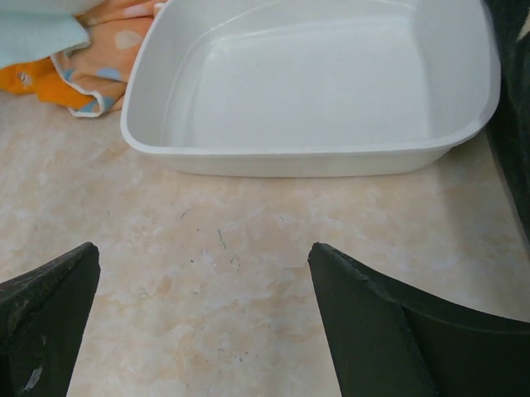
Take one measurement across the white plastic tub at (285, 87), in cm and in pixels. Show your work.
Real size ≈ 35.2 cm
Edges: (127, 88), (498, 88)
Size in the image = 498 − 127 = 371 px
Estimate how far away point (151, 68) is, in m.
0.442
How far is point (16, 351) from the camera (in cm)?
8.4
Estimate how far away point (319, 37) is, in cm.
46.7
